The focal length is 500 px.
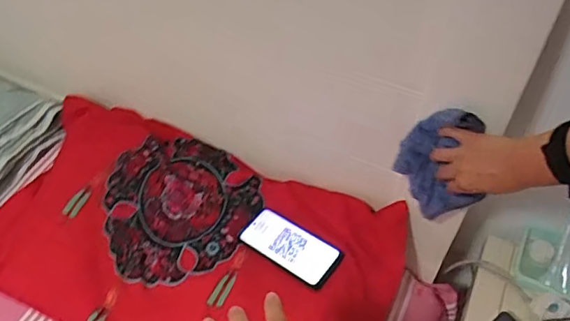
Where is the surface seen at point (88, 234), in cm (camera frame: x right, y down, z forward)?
(-33.2, 12.5, 84.3)

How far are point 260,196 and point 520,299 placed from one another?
1.539ft

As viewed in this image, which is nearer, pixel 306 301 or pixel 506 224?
pixel 306 301

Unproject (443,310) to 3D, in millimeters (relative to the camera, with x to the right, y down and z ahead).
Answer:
(292, 277, 916)

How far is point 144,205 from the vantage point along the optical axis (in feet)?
2.867

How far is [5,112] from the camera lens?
41.69 inches

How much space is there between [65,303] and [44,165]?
1.029 feet

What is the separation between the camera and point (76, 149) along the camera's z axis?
97.5 cm

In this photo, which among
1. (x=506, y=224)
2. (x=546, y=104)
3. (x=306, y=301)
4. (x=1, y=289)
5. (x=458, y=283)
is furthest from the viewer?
(x=458, y=283)

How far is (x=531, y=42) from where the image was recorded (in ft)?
2.301

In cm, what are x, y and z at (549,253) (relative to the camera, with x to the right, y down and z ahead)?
(44.5, 15.7, 83.9)

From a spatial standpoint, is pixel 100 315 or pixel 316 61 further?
pixel 316 61

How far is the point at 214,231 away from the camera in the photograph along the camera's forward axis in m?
0.848

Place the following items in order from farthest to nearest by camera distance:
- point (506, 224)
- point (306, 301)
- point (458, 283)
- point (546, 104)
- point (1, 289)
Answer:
point (458, 283)
point (506, 224)
point (1, 289)
point (306, 301)
point (546, 104)

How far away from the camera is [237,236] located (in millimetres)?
828

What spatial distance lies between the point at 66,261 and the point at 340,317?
0.464 m

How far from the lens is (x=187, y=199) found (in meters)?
0.879

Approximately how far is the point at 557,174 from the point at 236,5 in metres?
0.704

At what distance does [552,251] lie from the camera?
2.752 feet

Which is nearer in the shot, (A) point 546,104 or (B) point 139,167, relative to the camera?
(A) point 546,104

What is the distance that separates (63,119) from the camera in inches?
41.01

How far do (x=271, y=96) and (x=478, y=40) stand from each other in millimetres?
565

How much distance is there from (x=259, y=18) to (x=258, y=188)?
37.7 centimetres
